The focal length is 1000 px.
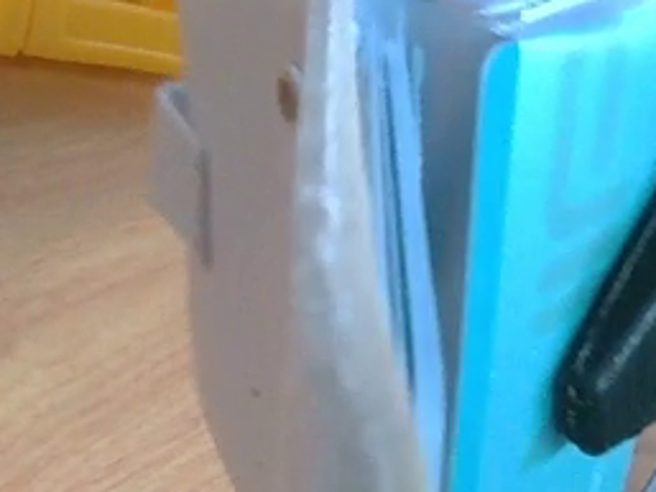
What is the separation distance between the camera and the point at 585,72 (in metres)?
0.106

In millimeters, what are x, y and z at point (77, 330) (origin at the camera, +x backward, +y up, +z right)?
(-391, -33, -98)

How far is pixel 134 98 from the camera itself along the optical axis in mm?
491

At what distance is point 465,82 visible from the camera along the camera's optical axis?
3.75 inches

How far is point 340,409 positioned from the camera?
0.077 m

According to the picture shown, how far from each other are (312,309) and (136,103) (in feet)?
1.399

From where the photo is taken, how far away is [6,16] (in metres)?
0.404

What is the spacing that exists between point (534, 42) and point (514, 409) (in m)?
0.044

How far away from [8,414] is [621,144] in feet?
0.939

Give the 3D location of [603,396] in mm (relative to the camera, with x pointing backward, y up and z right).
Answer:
(-119, -18, 33)

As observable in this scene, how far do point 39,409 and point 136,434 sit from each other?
0.132 ft

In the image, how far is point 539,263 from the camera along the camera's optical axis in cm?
11.1

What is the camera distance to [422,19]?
0.319 feet

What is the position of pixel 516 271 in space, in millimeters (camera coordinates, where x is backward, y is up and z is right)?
(-108, -3, 20)

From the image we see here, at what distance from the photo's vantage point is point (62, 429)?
0.362 metres

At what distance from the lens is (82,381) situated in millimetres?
380
